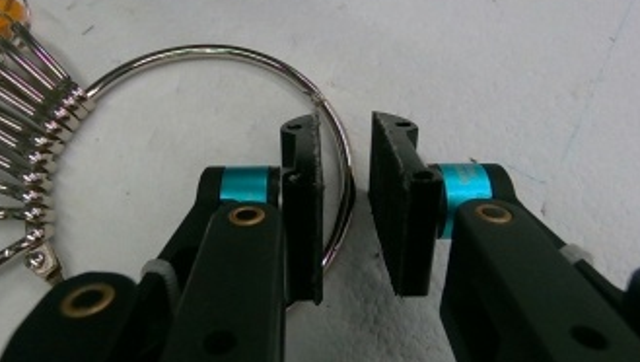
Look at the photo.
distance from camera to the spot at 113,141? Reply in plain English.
The distance from the camera to the spot at 113,141 is 11.9 cm.

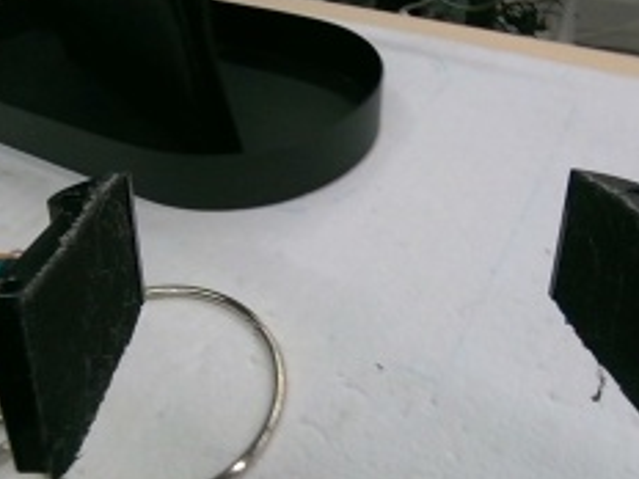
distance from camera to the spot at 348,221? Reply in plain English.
The distance from the camera to the spot at 348,221 is 26.0 cm.

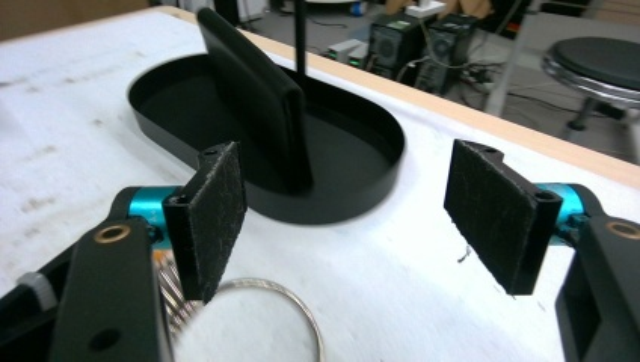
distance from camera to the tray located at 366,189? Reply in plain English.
The distance from the camera to the tray located at 366,189 is 23.0 cm.

